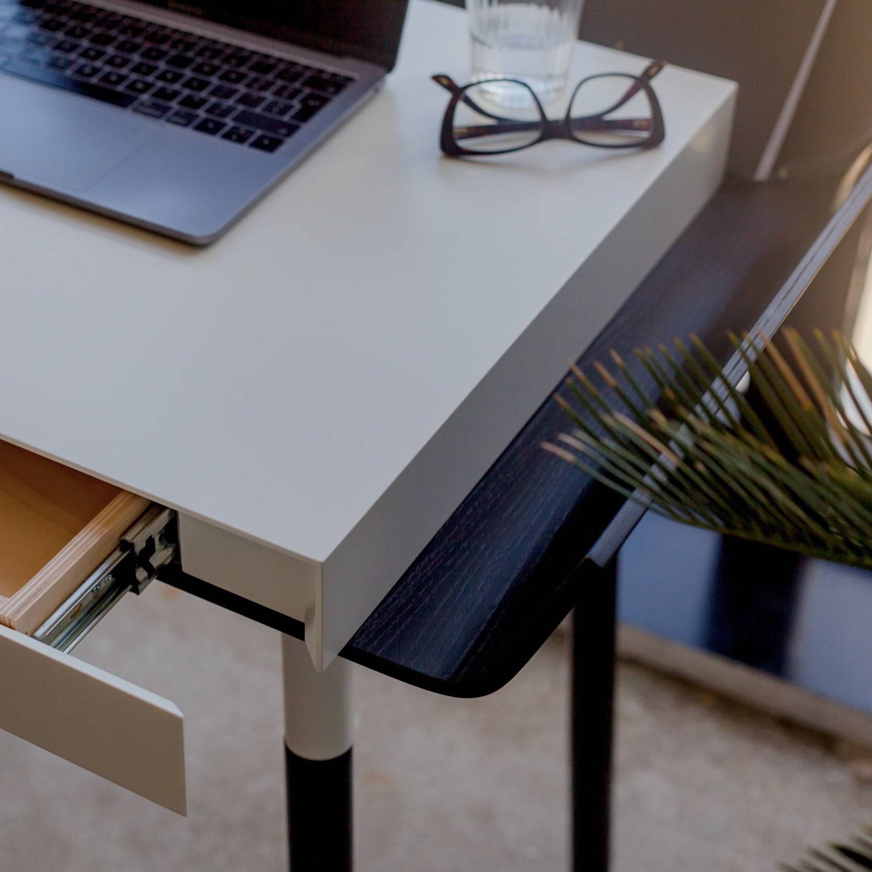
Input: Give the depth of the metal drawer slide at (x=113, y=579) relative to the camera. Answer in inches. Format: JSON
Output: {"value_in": 35.3}
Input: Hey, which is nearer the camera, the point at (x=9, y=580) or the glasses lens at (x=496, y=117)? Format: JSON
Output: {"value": "point at (x=9, y=580)"}
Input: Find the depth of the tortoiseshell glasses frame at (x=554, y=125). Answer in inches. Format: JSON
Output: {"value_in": 44.0}
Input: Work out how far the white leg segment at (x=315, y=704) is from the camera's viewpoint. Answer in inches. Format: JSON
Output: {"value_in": 42.2}
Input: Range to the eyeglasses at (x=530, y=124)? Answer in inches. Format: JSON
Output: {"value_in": 44.3}
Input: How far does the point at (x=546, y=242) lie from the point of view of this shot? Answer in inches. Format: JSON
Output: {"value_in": 40.8}
